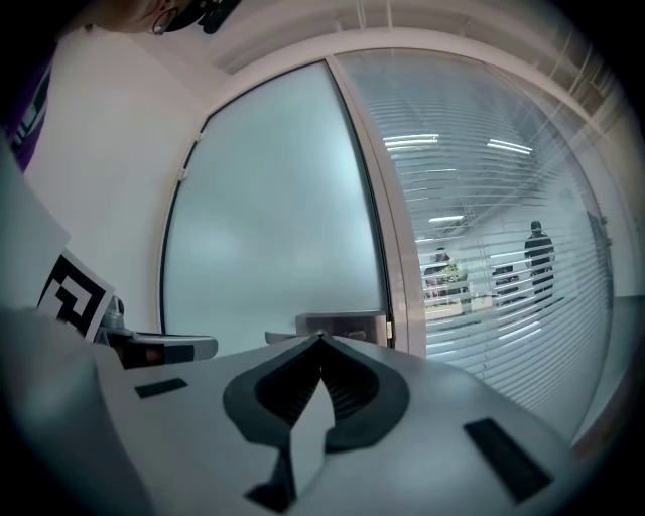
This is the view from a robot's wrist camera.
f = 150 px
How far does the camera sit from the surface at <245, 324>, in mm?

343 mm

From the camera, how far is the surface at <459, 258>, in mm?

233 mm

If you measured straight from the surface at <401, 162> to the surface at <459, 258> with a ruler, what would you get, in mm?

238 mm

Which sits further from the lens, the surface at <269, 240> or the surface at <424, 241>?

the surface at <269, 240>

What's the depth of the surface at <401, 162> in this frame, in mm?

288 mm

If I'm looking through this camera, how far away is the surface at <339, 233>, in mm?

315 mm

